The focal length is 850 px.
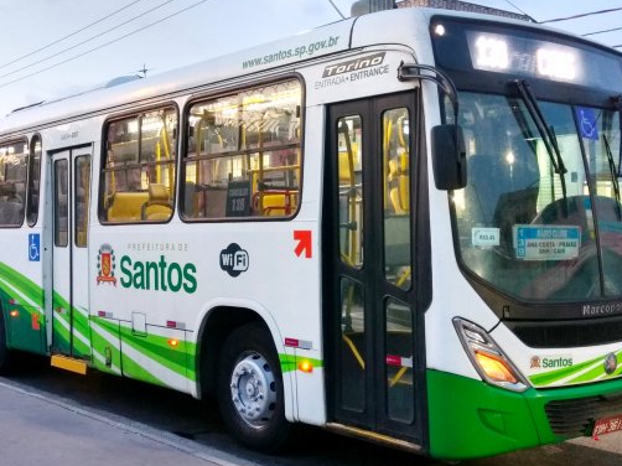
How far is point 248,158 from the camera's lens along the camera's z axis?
6841mm

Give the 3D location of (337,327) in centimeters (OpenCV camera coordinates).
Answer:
(19, 67, 606)

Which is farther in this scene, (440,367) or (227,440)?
(227,440)

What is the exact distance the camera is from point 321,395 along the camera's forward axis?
6.06 meters

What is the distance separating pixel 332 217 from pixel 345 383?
1172 millimetres

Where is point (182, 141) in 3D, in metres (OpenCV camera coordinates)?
(-1.13, -0.81, 7.52)

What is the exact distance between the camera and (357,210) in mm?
5934

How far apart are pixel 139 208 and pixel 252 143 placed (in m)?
1.75

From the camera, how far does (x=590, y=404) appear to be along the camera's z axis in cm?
551

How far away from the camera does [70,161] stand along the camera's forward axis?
30.3ft

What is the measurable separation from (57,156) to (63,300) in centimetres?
161

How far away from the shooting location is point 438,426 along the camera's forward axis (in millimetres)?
5236

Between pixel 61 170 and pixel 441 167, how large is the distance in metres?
5.57

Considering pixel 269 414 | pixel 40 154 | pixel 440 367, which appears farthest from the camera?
pixel 40 154

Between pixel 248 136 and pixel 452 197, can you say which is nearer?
pixel 452 197

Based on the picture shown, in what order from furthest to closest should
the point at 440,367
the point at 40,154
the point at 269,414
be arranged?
the point at 40,154 > the point at 269,414 > the point at 440,367

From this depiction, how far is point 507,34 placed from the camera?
585cm

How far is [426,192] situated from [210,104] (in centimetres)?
265

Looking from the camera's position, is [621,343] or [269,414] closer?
[621,343]

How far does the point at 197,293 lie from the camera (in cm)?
729

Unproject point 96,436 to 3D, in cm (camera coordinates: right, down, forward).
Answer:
(-179, 170, 710)

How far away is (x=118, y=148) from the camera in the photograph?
27.8 ft

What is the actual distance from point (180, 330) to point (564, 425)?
346cm
